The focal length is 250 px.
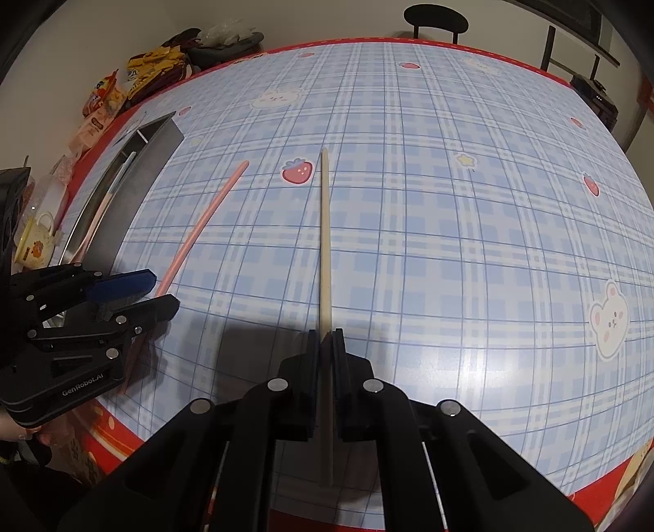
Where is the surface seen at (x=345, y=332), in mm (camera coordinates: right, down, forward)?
(11, 32, 132)

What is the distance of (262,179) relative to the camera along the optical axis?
189 millimetres

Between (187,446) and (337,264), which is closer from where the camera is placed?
(187,446)

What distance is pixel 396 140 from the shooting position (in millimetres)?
182

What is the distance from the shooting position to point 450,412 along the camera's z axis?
6.3cm

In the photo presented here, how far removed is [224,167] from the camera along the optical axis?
0.207 m

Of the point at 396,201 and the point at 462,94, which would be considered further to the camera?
the point at 462,94

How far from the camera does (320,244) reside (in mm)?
155

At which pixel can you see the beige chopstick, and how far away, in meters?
(325, 246), 0.151 meters

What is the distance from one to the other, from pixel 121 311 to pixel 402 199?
0.191 meters

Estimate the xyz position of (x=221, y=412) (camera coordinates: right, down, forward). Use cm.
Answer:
(-3.4, 4.6, 6.9)

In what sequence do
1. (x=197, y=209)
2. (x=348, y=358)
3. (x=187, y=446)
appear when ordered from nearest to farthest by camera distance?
(x=187, y=446) → (x=348, y=358) → (x=197, y=209)

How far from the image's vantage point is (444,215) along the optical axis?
14.8 cm

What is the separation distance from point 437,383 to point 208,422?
107 millimetres

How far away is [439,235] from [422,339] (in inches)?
2.54

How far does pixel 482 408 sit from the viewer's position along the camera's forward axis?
3.95 inches

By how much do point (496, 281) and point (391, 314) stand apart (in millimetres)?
69

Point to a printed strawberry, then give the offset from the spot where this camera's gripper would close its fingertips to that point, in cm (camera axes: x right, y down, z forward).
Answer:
(297,171), offset (-2.3, -11.5, 5.5)

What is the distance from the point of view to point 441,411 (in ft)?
0.213
